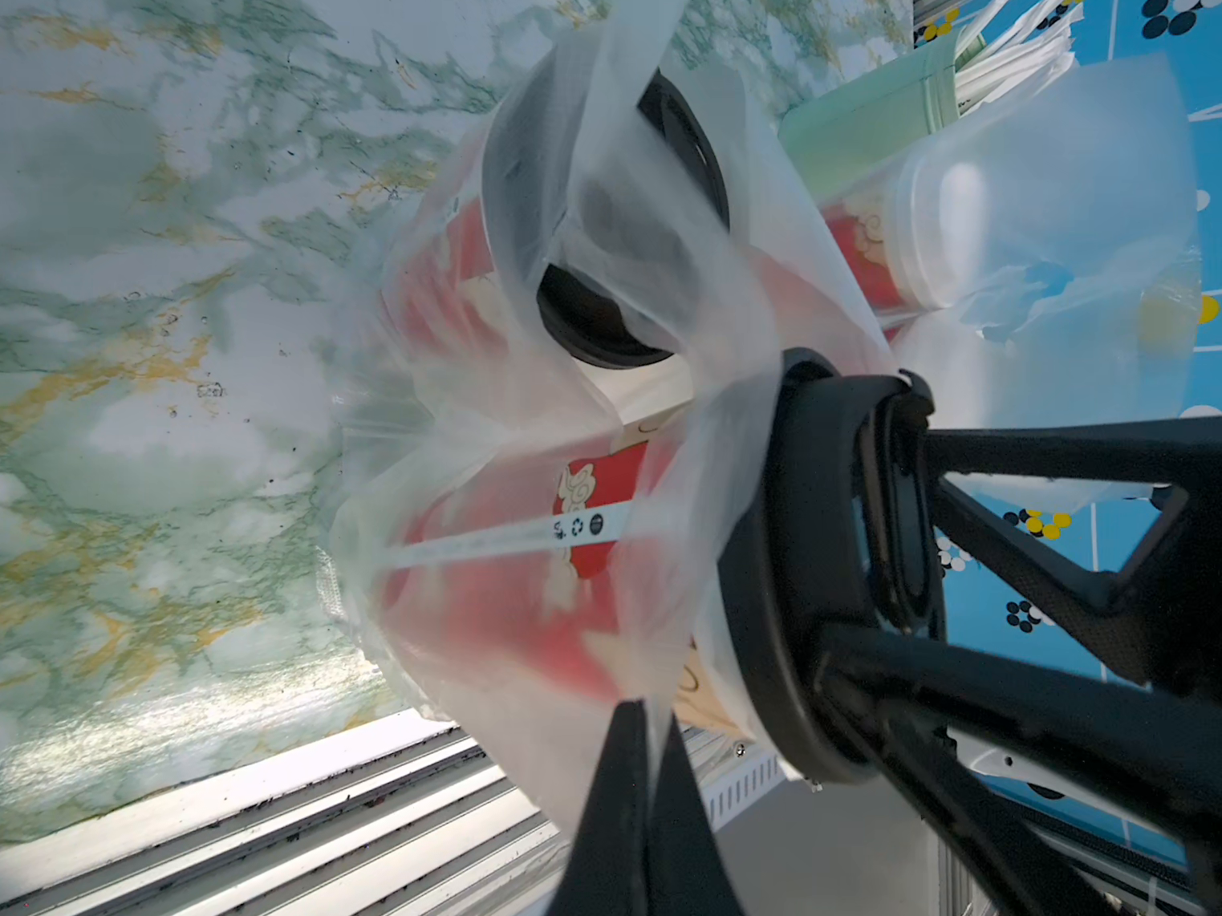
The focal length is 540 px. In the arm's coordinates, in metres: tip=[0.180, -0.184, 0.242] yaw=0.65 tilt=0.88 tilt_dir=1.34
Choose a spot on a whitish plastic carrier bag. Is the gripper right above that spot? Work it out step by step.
Whitish plastic carrier bag: pixel (545, 490)
Where the gripper would land: (310, 555)
Offset right in the image ≈ 0.019 m
Offset up in the image ≈ 0.036 m
Image right, in the arm's axes = (cos(yaw), sin(yaw)) = (cos(0.65), sin(0.65)) = (0.796, 0.605)
Image up, in the arm's axes = (-sin(yaw), cos(yaw)) = (-0.605, 0.796)
Move = offset right * image right + offset up * image up = 0.019 * (0.796, 0.605) + 0.036 * (-0.605, 0.796) = (-0.007, 0.040) m
Goal = tip + move = (0.180, -0.184) + (-0.007, 0.040) = (0.173, -0.144) m
Distance to move = sqrt((-0.007)^2 + 0.040^2) = 0.041 m
Lined up (within 0.02 m)? 0.041 >= 0.02, so no
